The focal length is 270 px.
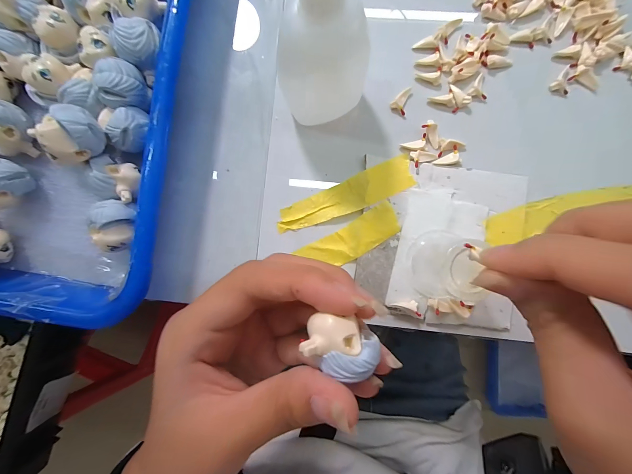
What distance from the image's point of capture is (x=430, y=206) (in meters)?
0.15

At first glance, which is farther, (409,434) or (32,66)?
(409,434)

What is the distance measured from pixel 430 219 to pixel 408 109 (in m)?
0.07

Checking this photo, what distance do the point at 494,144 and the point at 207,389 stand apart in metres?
0.20

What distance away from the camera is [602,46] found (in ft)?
0.51

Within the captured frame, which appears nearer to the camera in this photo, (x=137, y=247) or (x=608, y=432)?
(x=608, y=432)

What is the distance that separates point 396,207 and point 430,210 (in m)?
0.02

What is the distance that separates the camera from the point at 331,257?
0.526 feet

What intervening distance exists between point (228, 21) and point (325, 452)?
12.75 inches

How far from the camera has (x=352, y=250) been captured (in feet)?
0.52

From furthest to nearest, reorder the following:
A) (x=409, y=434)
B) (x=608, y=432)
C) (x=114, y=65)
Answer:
(x=409, y=434), (x=114, y=65), (x=608, y=432)

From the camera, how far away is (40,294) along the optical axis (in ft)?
0.48

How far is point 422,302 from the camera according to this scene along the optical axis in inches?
6.09

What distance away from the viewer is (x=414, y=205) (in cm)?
15.5

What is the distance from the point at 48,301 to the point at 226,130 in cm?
13.3

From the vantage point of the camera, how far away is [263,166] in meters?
0.17

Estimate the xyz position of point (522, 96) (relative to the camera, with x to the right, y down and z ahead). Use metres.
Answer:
(0.123, -0.084, 0.161)

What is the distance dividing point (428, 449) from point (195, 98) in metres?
0.36

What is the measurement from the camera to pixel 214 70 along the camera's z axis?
0.549 ft

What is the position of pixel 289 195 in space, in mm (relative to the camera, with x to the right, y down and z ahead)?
(-16, -25, 164)

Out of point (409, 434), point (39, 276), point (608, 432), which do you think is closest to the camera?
point (608, 432)

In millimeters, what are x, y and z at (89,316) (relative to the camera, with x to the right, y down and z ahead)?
(-114, 40, 136)
